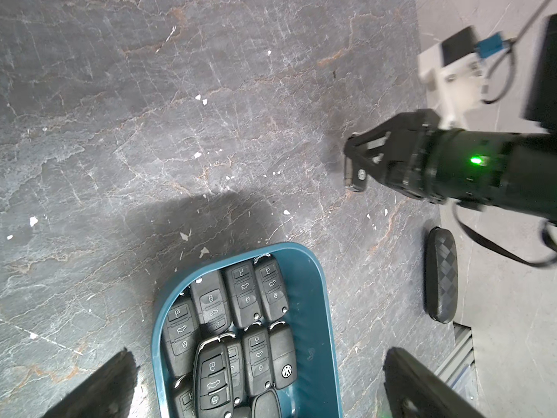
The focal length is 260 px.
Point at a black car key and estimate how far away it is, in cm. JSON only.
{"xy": [213, 386], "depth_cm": 22.2}
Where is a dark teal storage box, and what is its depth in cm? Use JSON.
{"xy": [311, 398], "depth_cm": 29.4}
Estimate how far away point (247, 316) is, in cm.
26.2
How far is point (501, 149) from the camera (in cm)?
19.7
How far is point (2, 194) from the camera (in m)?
0.180
